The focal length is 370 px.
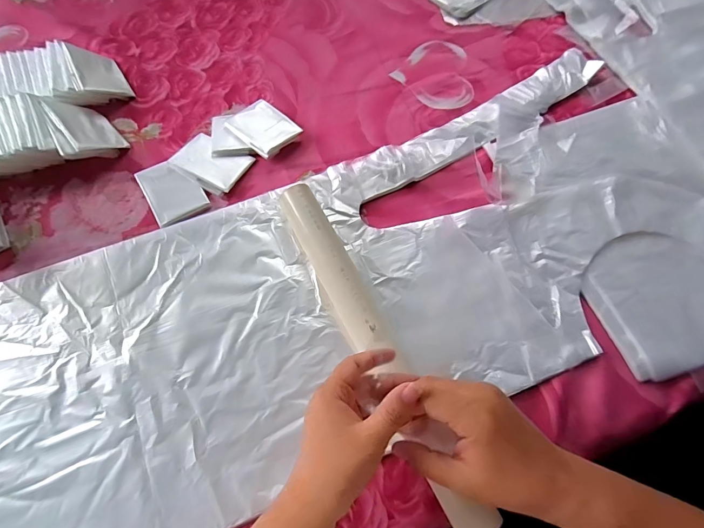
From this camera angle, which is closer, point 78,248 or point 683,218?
point 78,248

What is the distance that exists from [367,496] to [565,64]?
0.595 meters

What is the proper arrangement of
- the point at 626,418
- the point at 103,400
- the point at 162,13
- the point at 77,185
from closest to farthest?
the point at 103,400
the point at 626,418
the point at 77,185
the point at 162,13

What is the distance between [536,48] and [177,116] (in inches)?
20.24

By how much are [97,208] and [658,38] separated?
789mm

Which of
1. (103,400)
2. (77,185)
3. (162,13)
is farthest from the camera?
(162,13)

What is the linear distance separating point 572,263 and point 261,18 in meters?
0.547

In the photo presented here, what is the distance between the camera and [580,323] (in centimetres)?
39.9

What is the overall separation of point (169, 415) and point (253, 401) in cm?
8.0

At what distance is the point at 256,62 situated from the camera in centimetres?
51.9

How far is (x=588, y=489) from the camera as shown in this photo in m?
0.250

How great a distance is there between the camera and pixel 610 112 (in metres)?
0.494

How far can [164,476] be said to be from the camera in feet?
1.060

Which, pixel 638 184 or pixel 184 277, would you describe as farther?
pixel 638 184

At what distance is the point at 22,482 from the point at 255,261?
0.288 m

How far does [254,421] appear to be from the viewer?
0.349 meters

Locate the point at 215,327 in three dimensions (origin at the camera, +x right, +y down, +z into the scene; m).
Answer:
(-0.144, 0.066, 0.377)

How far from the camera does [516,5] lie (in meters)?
0.590

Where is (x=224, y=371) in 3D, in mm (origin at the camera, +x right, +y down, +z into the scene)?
(-129, 108, 363)

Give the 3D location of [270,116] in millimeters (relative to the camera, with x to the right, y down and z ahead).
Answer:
(-107, -189, 468)

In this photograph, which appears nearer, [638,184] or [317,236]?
[317,236]

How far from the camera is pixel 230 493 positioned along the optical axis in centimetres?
32.2

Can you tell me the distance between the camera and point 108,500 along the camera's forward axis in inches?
12.28
